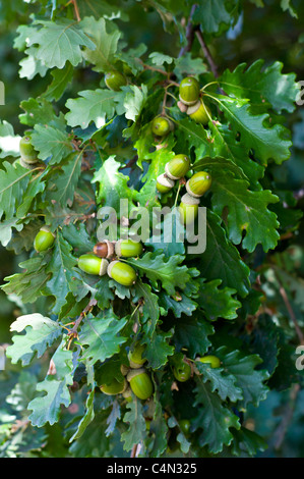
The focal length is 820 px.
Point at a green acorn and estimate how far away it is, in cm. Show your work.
Pixel: (140, 383)
Opposite edges: (133, 369), (147, 397)
Span in pixels = √((147 − 133)² + (397 − 369)²) = 31 px
Actual span ≈ 2.8 cm
Depth = focal length × actual span ÷ span in pixels = 820 × 2.8 ÷ 31 = 74.1 cm
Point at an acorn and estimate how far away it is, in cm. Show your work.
Pixel: (188, 209)
Opposite edges: (186, 225), (189, 195)
Span in pixels = √((189 − 186)² + (225 − 195)²) = 30 px
Actual span ≈ 2.7 cm
Depth = focal length × actual span ÷ span in pixels = 820 × 2.7 ÷ 30 = 73.8 cm
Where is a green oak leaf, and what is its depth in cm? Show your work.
Pixel: (223, 259)
Opposite edges: (207, 210), (242, 297)
Span in pixels = √((242 − 207)² + (297 − 210)²) = 94 px
Actual span ≈ 8.5 cm
Depth = focal length × actual span ÷ span in pixels = 820 × 8.5 ÷ 94 = 74.1 cm
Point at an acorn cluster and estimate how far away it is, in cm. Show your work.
Pixel: (191, 185)
Opposite edges: (174, 157), (196, 215)
Span in pixels = √((196 − 174)² + (215 − 157)²) = 62 px
Actual span ≈ 5.4 cm
Depth = focal length × actual span ÷ span in pixels = 820 × 5.4 ÷ 62 = 71.4 cm
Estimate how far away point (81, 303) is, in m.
0.727
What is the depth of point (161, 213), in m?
0.737
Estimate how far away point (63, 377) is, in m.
0.681
